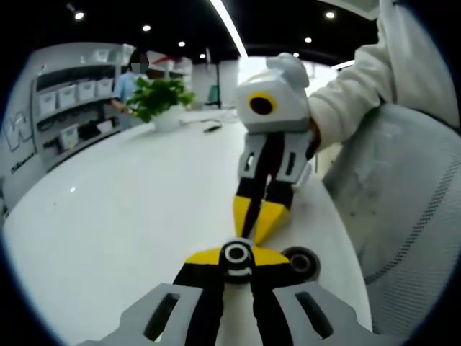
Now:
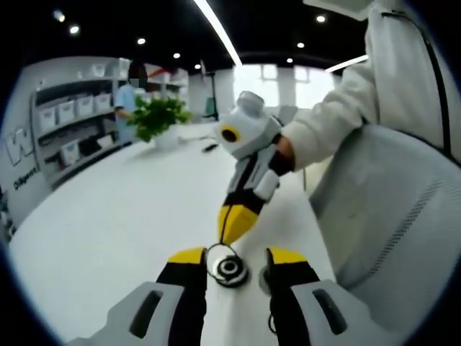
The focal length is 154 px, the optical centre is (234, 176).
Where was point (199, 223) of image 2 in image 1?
[199, 201]
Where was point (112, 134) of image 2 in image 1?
[112, 120]
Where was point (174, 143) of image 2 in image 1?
[175, 125]
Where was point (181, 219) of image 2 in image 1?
[178, 196]
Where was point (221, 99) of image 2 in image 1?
[225, 88]
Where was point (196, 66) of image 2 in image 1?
[201, 55]
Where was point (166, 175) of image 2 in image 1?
[164, 153]
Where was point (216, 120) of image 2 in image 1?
[219, 107]
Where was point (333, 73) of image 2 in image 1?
[338, 70]
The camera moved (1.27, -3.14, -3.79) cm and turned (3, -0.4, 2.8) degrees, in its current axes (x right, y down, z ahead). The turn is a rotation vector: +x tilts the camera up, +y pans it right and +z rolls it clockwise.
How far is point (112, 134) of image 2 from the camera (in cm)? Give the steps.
In image 1: (112, 120)
Lens distortion: too large to triangulate
Depth by eye ≈ 199.5 cm
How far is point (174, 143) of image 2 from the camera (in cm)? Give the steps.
In image 1: (175, 125)
Lens distortion: too large to triangulate
Depth by eye ≈ 78.3 cm
